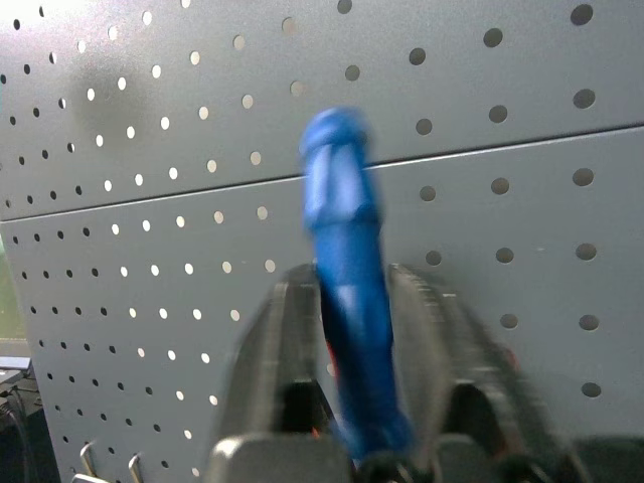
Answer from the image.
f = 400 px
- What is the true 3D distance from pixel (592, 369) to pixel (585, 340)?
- approximately 0.5 inches
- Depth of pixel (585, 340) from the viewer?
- approximately 5.6 inches
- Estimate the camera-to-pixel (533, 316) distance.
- approximately 5.9 inches
